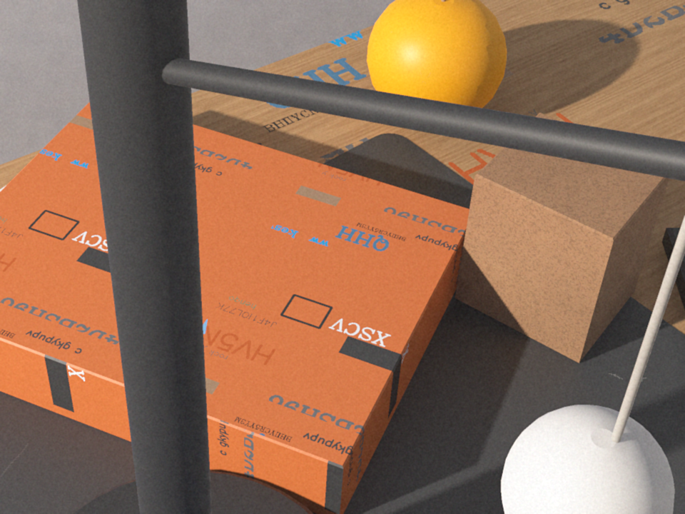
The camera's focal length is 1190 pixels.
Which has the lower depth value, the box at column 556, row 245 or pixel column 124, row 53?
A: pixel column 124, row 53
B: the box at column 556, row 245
A
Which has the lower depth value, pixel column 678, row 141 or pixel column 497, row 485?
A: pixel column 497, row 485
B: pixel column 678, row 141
B
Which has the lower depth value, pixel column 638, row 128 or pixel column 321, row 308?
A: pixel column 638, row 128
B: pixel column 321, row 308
B
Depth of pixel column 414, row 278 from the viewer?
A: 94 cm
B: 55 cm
B
